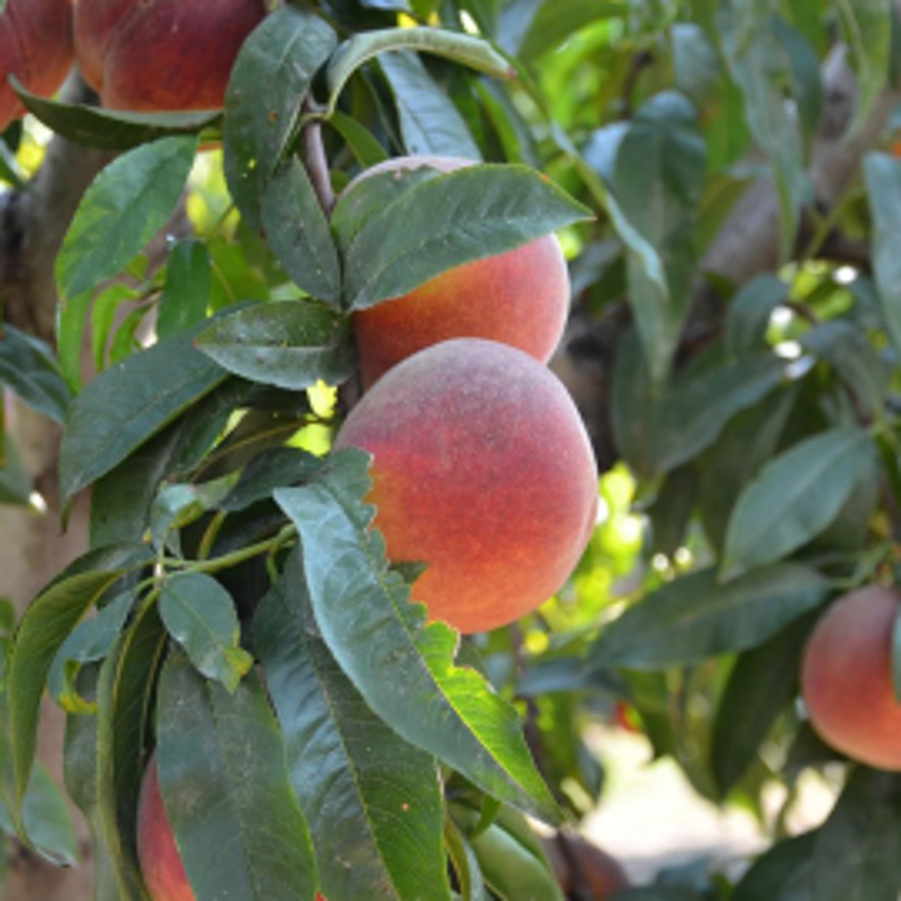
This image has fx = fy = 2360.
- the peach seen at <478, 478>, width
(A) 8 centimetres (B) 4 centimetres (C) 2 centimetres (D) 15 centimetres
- A
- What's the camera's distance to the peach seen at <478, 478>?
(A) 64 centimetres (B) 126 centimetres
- A
